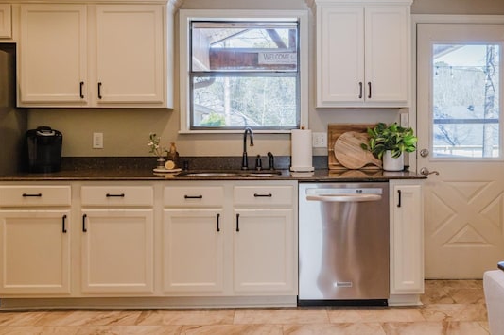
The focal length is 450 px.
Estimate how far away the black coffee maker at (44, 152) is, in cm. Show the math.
Opposite edges: (44, 126), (44, 172)
Physical size ≈ 33.3 cm
Apparent size = 172 - 126 = 46 px
Distance = focal length × physical size / apparent size = 450 × 33.3 / 46 = 325.8 cm
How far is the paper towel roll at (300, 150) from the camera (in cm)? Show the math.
Opposite edges: (302, 128), (302, 172)
Physical size ≈ 31.8 cm
Apparent size = 172 - 128 = 44 px
Distance = focal length × physical size / apparent size = 450 × 31.8 / 44 = 325.2 cm
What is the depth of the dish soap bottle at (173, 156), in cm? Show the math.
Opposite edges: (174, 142), (172, 168)
Physical size ≈ 19.8 cm
Apparent size = √((174 - 172)² + (168 - 142)²) = 26 px
Distance = focal length × physical size / apparent size = 450 × 19.8 / 26 = 342.7 cm
